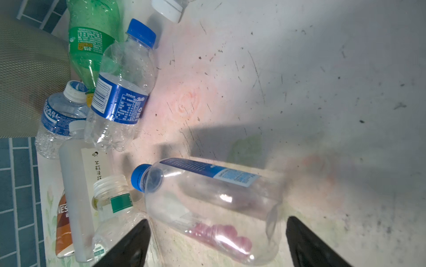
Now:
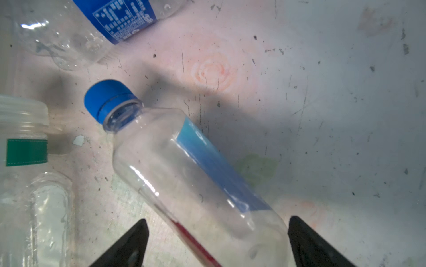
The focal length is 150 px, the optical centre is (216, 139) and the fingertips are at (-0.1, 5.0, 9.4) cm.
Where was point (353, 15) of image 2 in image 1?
out of view
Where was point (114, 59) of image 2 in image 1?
[141, 131]
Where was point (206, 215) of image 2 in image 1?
[226, 209]
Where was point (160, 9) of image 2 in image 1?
[143, 90]
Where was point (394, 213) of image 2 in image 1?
out of view
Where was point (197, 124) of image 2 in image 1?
[192, 141]
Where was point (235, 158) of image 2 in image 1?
[226, 151]
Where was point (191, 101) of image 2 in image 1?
[182, 128]
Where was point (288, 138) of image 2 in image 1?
[259, 109]
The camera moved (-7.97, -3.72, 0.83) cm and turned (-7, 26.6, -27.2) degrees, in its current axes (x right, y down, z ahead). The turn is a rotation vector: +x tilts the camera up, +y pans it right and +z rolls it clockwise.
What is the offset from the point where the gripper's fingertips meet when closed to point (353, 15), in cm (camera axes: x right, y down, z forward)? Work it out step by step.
Same point in image 1: out of view, so can't triangulate
Depth ≈ 13.5 cm
Right of the camera ≈ 12.3 cm
Down from the camera ≈ -10.5 cm
Offset = (right, down, depth) − fingertips = (12.3, -10.5, 13.5) − (-0.1, 5.0, 9.4) = (12.4, -15.5, 4.1) cm
Would closing now pinch that exact spot? no
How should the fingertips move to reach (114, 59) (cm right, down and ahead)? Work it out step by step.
Same point in image 1: (141, 131)
Lens distortion: small
Corrected for the turn = (141, 131) rotated by (7, -26.6, 27.2) degrees = (41, 32)
Shift in x = 41 − 114 = -73 px
Pixels from centre = 41 − 216 = -175 px
Depth = (focal length × move right − pixels from centre × move ahead) ÷ shift = (150 × (-7.97) − (-175) × 0.83) ÷ (-73) = (-1195.5 − (-145.25)) ÷ (-73) = -1050.25 ÷ (-73) = 14.4 cm
Right of the camera ≈ -9.8 cm
Down from the camera ≈ -7.2 cm
Offset = (right, down, depth) − fingertips = (-9.8, -7.2, 14.4) − (-0.1, 5.0, 9.4) = (-9.7, -12.2, 5.0) cm
Would closing now pinch that exact spot? no
